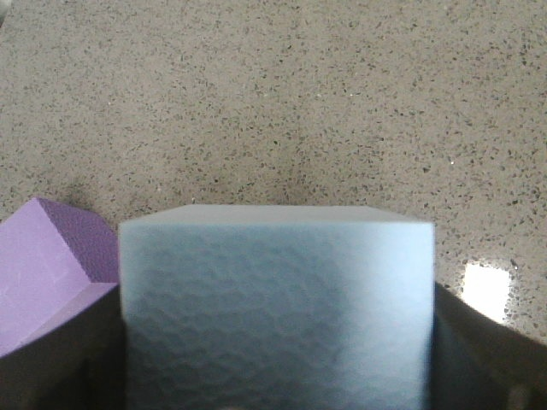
Query: Check which of the point at (101, 96) and the point at (220, 237) is farther from the camera. Answer in a sentence.
Result: The point at (101, 96) is further away.
Query: The point at (102, 298) — depth? Tell me briefly.
Result: 90 millimeters, roughly.
Query: What's the z-distance of the point at (37, 267) from the camera? Answer in a sentence.
Result: The camera is 214 millimeters from the point at (37, 267).
Query: Looking at this photo, what's the depth of the point at (5, 96)? Tell me briefly.
Result: Roughly 320 millimeters.
Query: Of the point at (518, 279) and the point at (406, 389), is the latter farther from the camera? (Y/N)
Result: N
